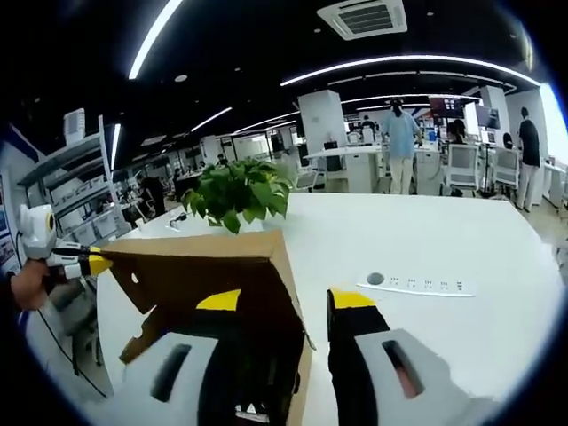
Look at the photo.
Q: Depth check: is point (393, 337) in front of point (367, 268) from the camera's point of view?
A: Yep.
Q: Depth check: is point (223, 205) in front of point (256, 149) from the camera's point of view?
A: Yep.
Q: Depth check: is point (419, 319) in front of point (416, 130) from the camera's point of view?
A: Yep.
Q: What's the distance to point (359, 212) from the camera position, in millimeters? Just the number.
A: 701
Q: Distance from point (256, 149) to point (223, 205), in millimeters? Just the number.
A: 5385
Q: How much is the distance from point (359, 212) to point (367, 268), in millimeters? Just the number.
A: 335
